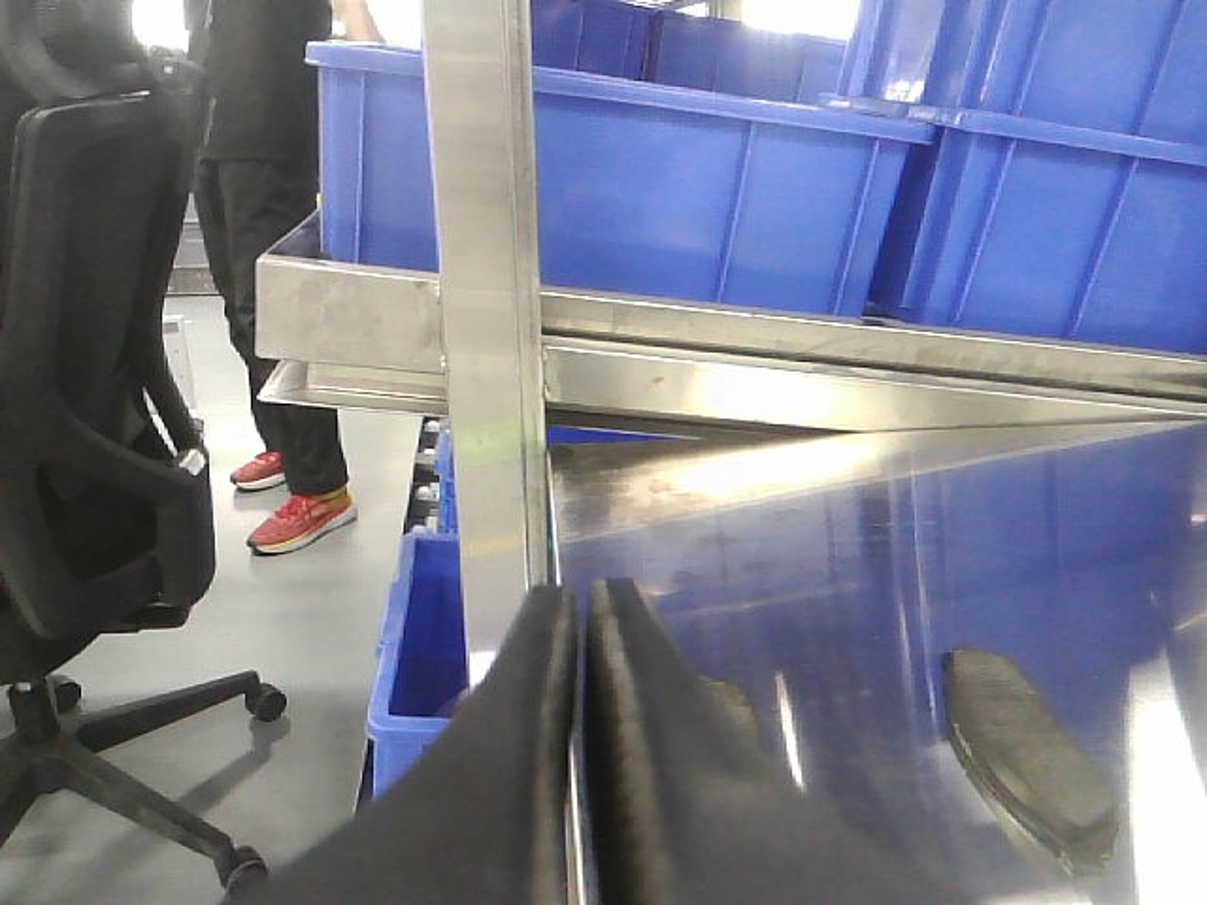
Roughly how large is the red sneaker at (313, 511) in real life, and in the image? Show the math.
True size ≈ 24.0 cm
Opposite edges: (250, 544), (349, 494)
Size in the image = √((349 − 250)² + (544 − 494)²) = 111 px
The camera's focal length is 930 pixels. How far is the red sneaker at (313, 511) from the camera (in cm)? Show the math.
Depth = focal length × true size ÷ size in the image = 930 × 24.0 ÷ 111 = 201.1 cm
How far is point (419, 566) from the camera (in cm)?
105.2
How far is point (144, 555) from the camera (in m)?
1.11
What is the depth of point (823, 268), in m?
0.76
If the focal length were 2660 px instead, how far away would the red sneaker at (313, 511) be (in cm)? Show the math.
Depth = focal length × true size ÷ size in the image = 2660 × 24.0 ÷ 111 = 575.1 cm
